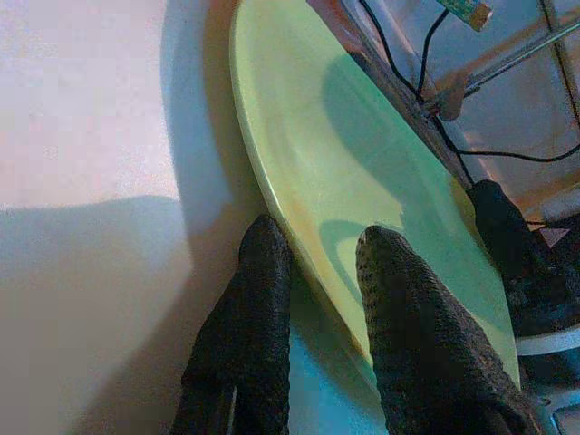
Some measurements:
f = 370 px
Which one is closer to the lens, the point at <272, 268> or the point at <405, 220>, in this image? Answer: point at <272, 268>
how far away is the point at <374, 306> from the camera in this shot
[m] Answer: 0.081
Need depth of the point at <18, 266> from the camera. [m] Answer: 0.064
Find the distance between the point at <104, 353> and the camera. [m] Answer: 0.068
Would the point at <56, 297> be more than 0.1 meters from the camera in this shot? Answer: No
